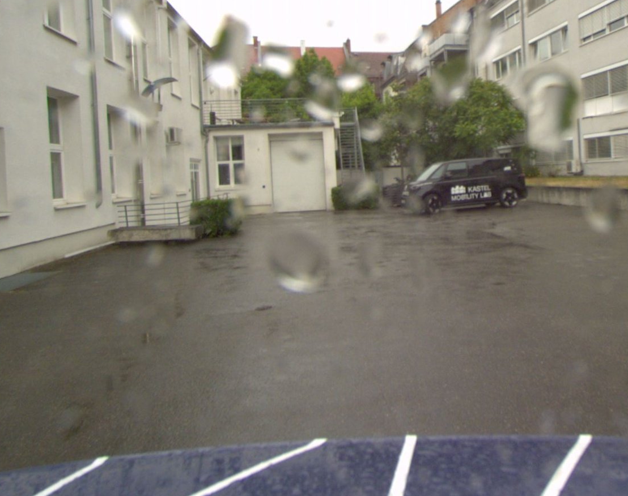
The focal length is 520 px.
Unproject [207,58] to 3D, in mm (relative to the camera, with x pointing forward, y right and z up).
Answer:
(25050, -4876, 9111)

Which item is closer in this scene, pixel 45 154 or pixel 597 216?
pixel 45 154

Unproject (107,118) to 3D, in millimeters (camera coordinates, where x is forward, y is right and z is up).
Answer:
(14709, -5289, 3536)

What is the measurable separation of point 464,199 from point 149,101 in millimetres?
10772

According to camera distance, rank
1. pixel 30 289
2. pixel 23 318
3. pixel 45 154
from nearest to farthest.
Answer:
pixel 23 318, pixel 30 289, pixel 45 154

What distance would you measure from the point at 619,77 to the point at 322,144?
1581 cm

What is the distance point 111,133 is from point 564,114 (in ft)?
72.0

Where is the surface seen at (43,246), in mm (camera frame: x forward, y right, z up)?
(11025, -4929, 119)

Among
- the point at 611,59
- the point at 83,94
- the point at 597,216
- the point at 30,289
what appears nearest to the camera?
the point at 30,289

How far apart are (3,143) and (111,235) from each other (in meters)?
4.15

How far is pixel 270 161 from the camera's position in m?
23.7

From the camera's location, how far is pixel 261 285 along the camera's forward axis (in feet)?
27.8

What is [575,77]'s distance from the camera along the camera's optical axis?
78.1 ft

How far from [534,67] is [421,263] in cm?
2417

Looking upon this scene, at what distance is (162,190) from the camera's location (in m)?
18.0

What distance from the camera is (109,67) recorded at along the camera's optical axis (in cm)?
1386

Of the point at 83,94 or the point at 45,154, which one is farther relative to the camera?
the point at 83,94

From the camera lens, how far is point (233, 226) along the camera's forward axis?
14186mm

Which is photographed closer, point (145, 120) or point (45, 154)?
point (45, 154)

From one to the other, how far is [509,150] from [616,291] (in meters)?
28.8

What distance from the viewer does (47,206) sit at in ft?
36.5

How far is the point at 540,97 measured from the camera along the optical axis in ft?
90.3

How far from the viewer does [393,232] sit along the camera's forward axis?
1389 cm
